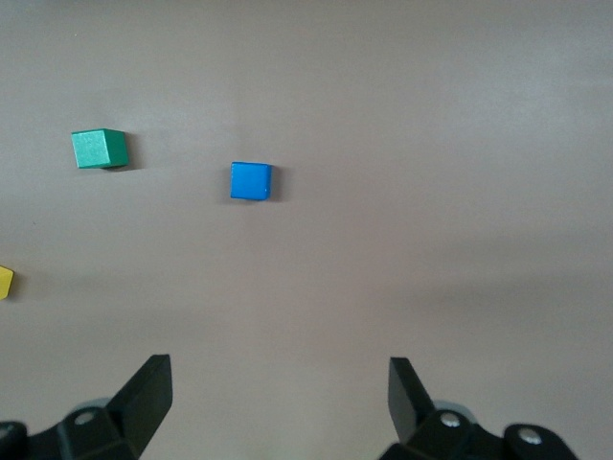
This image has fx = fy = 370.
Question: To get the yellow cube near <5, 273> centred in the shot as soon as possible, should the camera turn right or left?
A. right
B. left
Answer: B. left

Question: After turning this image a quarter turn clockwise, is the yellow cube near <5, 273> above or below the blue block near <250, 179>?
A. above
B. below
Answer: A. above

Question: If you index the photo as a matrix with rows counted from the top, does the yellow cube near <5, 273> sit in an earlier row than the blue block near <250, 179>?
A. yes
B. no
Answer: B. no

